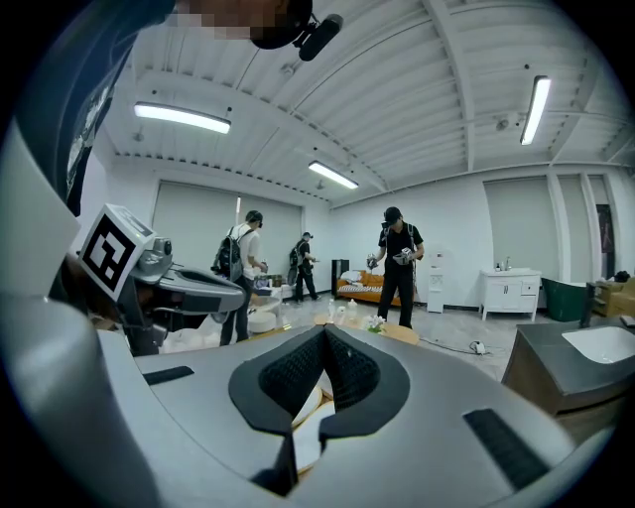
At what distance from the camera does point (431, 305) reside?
2426 millimetres

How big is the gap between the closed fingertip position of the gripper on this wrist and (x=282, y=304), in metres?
3.622

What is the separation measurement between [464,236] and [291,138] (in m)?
3.469

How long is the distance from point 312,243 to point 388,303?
2912 millimetres

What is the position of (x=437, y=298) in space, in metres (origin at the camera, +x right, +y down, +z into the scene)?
(2.084, 0.825, 2.359)

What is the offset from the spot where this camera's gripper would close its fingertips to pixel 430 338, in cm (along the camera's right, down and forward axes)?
(136.2, 104.3, 144.5)

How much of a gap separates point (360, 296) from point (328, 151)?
287.9 cm

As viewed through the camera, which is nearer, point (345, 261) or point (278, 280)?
point (278, 280)

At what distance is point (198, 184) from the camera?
236.3 cm

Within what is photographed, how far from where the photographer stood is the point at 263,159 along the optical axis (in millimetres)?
2401

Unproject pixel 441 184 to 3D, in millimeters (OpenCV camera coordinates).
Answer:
(2412, -1451, 2501)

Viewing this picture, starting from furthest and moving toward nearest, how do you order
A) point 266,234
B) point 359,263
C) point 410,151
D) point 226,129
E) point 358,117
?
1. point 359,263
2. point 266,234
3. point 410,151
4. point 358,117
5. point 226,129

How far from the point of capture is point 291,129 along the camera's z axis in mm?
1560

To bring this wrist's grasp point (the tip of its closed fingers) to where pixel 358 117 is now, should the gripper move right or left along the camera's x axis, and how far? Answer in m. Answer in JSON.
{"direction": "right", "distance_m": 0.442}

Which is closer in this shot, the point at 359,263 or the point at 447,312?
the point at 447,312

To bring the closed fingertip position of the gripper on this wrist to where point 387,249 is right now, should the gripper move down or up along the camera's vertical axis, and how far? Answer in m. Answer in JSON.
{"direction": "up", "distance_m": 0.102}

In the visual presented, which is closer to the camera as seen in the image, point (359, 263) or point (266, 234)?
point (266, 234)

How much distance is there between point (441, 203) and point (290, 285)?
12.780 ft

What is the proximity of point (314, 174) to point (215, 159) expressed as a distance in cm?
199.8

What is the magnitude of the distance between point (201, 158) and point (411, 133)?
356.4 centimetres

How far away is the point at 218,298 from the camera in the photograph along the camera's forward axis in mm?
141

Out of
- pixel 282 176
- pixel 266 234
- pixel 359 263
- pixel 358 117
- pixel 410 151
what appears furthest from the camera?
pixel 359 263

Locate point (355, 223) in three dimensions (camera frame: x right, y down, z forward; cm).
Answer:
(84.6, -82.2, 402.2)

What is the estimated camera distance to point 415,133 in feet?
5.409

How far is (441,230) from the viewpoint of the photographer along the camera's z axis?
8.358ft

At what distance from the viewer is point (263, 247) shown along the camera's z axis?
11.440ft

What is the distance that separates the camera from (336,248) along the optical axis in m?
4.475
